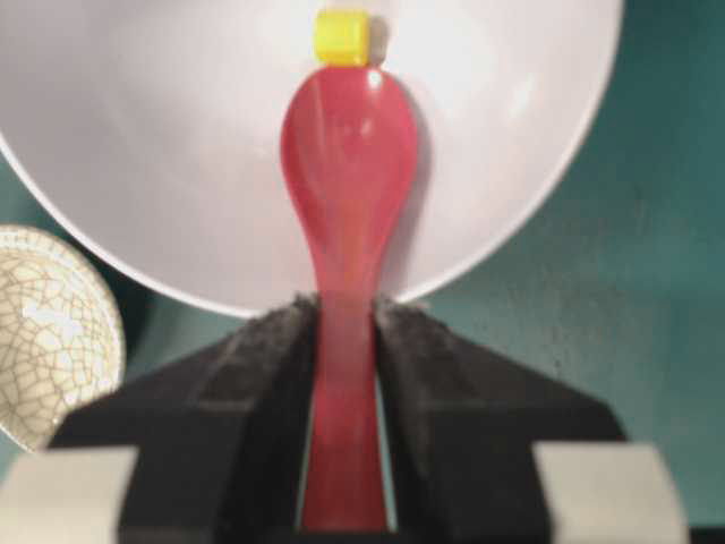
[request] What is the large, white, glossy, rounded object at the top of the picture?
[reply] It is a bowl.
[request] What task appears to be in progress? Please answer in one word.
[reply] Scooping
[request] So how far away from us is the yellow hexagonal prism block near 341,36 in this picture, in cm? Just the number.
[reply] 20.8
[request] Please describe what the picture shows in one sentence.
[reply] A black gripper holds a red spoon over a white bowl containing a small yellow object, with a crackle-patterned round item to the left on a dark teal surface.
